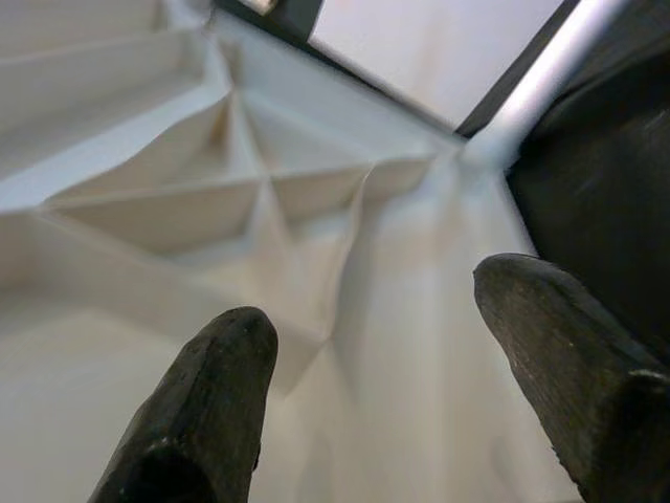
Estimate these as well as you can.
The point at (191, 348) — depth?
0.074m

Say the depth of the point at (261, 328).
0.095m

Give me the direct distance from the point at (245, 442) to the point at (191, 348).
0.019m

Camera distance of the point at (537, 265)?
0.084m

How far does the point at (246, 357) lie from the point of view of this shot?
0.082m

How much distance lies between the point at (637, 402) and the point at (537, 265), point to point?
0.033m

